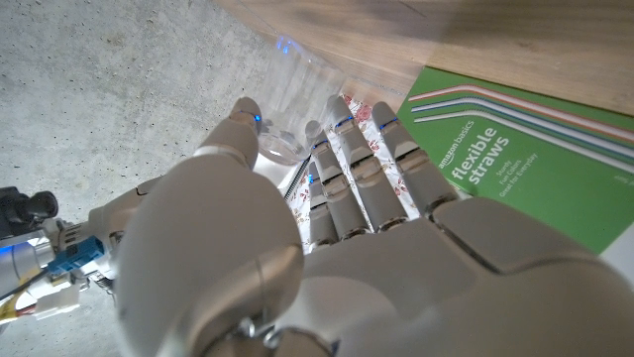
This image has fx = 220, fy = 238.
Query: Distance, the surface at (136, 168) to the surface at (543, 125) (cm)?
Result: 82.9 cm
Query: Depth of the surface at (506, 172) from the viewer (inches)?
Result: 6.2 in
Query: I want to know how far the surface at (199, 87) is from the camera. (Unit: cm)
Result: 62.6 cm
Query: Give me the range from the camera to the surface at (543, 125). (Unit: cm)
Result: 14.6 cm
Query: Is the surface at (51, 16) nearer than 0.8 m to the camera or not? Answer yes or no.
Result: Yes
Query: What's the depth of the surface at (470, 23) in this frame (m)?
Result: 0.128 m
